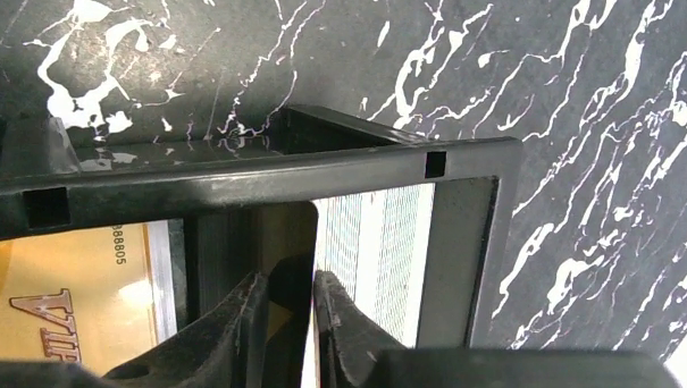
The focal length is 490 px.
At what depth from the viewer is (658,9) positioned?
0.299 metres

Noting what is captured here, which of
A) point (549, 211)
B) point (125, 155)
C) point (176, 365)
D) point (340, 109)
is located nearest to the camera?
point (176, 365)

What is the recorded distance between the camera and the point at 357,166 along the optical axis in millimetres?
118

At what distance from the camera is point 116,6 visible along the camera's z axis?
148mm

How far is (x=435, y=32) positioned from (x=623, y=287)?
279 millimetres

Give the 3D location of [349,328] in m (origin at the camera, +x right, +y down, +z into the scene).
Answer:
(0.001, 0.026, 0.094)

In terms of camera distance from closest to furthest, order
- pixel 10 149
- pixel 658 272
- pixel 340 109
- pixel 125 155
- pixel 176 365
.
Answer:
pixel 176 365, pixel 10 149, pixel 125 155, pixel 340 109, pixel 658 272

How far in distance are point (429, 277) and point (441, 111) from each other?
0.328 feet

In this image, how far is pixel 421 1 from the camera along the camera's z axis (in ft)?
0.684

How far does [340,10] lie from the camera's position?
0.621ft

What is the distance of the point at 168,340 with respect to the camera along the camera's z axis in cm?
8.7

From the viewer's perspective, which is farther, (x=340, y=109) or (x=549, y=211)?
(x=549, y=211)

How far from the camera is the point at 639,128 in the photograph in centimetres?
32.7

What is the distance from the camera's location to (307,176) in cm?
11.2

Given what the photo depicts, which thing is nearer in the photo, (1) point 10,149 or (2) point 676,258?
(1) point 10,149

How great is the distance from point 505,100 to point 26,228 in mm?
223

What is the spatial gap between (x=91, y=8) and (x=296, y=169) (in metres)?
0.089

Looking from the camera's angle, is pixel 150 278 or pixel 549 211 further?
pixel 549 211

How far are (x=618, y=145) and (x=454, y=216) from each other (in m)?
0.222

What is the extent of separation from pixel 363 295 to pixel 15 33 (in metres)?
0.128

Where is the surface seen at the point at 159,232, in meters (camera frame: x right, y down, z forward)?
(-0.058, 0.012, 0.151)

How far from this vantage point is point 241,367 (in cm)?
9.4

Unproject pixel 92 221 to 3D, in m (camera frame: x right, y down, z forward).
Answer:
(-0.048, 0.005, 0.090)
